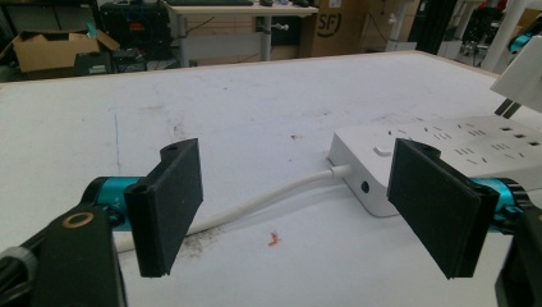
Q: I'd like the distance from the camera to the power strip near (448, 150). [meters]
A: Somewhere near 0.241 meters.
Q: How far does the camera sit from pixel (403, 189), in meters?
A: 0.101 meters from the camera.
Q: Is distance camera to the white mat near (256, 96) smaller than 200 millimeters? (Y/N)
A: N
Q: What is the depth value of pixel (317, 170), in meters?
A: The depth is 0.255 meters.
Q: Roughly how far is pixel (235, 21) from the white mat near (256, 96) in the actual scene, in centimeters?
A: Around 215.6 centimeters, point to point.
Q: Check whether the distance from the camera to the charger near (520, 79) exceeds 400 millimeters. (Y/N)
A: N
